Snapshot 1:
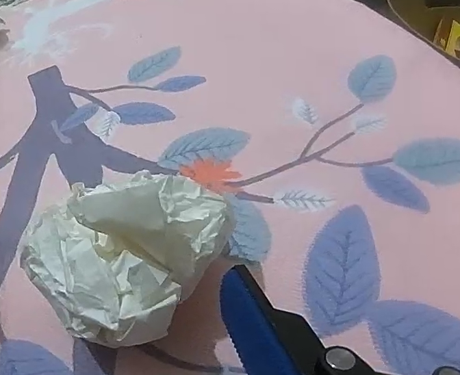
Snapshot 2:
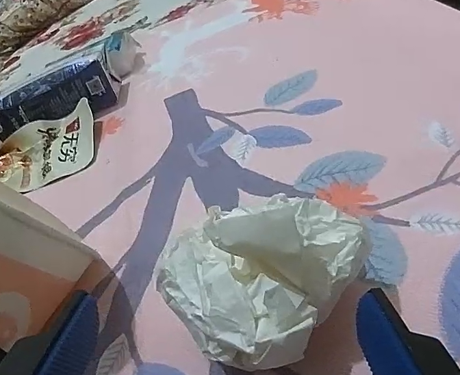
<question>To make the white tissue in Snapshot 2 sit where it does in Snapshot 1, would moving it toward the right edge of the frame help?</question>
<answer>no</answer>
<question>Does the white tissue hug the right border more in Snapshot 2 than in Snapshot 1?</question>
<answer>yes</answer>
